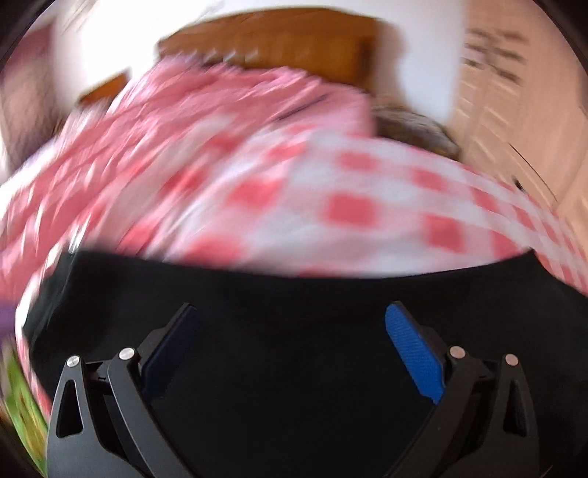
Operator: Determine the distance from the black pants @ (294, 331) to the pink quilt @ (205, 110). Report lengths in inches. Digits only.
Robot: 26
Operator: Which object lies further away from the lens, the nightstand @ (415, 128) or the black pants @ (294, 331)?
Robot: nightstand
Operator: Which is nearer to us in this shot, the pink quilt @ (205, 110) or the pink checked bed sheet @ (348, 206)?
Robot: pink checked bed sheet
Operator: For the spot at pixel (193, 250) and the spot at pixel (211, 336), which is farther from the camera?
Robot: spot at pixel (193, 250)
